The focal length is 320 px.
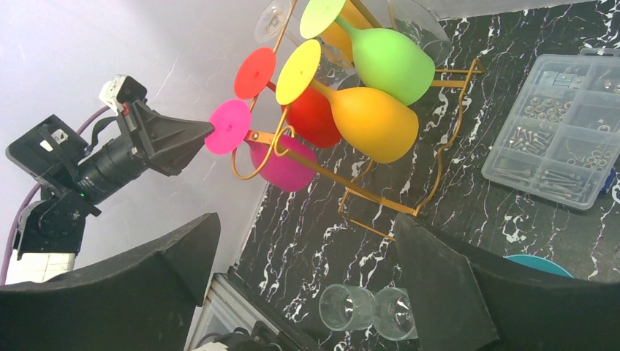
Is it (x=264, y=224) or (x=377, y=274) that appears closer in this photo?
(x=377, y=274)

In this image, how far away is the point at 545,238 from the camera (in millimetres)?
433

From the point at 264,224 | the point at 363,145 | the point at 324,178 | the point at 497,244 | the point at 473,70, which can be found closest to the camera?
the point at 363,145

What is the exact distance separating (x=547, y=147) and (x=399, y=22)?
0.266 metres

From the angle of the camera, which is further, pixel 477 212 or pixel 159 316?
pixel 477 212

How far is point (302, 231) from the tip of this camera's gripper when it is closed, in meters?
0.591

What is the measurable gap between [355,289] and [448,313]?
0.455 meters

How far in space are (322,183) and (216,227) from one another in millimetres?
594

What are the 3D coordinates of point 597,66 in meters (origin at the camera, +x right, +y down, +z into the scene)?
(0.382, -0.149, 0.418)

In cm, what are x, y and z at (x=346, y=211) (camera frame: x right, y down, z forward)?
(7.5, 6.9, 66.6)

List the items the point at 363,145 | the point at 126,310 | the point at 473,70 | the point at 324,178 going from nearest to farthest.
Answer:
the point at 126,310, the point at 363,145, the point at 473,70, the point at 324,178

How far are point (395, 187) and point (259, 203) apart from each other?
1.305 feet

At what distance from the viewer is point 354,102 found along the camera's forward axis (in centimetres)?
36.2

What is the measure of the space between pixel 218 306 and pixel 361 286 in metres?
0.451

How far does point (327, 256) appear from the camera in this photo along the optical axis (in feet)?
2.181

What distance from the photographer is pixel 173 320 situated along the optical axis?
0.099 m

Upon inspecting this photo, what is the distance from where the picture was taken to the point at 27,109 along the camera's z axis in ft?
1.799

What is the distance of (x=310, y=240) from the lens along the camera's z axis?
0.708 m

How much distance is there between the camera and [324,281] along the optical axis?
0.650 meters

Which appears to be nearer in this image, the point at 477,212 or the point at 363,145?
the point at 363,145

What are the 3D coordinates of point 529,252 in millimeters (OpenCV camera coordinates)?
(308, 104, 441)

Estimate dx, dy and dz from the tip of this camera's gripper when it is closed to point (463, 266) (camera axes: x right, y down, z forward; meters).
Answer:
(0.048, 0.006, -0.066)

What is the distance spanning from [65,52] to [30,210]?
34.8 cm

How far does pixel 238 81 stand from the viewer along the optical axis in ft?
1.399

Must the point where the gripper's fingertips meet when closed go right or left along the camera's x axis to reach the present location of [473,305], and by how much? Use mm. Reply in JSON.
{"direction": "right", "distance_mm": 48}

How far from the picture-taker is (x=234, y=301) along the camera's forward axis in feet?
2.670

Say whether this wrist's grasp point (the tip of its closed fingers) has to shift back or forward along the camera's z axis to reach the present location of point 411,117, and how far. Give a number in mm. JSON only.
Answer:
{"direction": "forward", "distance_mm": 245}
